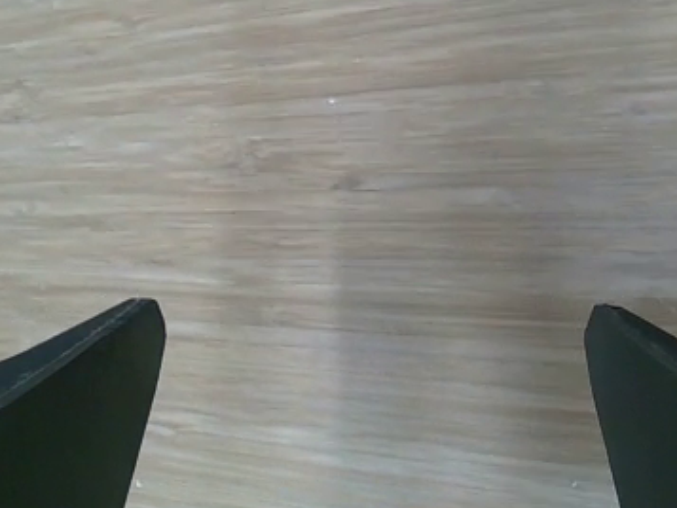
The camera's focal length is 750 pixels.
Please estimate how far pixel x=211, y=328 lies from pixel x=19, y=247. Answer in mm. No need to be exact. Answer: 90 mm.
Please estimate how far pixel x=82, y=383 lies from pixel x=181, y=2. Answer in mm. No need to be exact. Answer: 164 mm.
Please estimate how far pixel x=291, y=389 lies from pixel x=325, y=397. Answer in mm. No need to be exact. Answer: 12 mm.
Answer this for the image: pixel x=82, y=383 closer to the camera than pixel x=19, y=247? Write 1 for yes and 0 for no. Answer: 1
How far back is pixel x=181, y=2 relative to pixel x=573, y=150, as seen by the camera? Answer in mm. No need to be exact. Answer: 60 mm.
